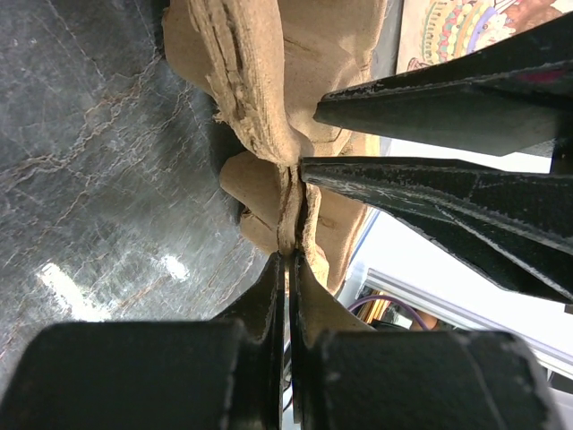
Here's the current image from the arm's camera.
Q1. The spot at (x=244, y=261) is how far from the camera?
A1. In camera coordinates, the spot at (x=244, y=261) has a depth of 23.2 cm.

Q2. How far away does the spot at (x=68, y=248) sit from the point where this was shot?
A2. The depth of the spot at (x=68, y=248) is 11.3 cm.

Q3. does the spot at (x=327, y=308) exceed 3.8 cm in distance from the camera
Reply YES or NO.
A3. YES

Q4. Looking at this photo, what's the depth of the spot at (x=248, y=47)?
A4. The distance from the camera to the spot at (x=248, y=47) is 7.1 cm.

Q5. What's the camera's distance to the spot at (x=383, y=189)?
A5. The depth at the spot at (x=383, y=189) is 8.8 cm.

